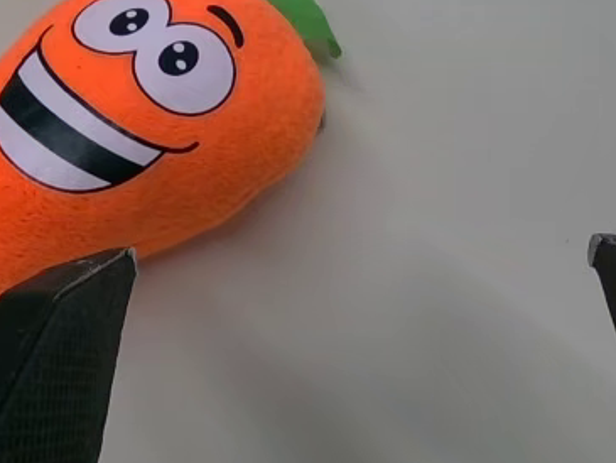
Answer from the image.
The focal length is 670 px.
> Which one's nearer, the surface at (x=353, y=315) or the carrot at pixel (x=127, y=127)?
carrot at pixel (x=127, y=127)
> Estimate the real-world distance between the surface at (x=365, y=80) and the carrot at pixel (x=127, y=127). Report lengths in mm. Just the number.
86
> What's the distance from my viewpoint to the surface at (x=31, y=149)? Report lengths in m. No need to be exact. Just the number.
0.14
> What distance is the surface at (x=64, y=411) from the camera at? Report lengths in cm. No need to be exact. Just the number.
7
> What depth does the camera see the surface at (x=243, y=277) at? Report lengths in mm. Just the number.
179
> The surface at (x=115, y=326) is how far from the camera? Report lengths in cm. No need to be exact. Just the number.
9
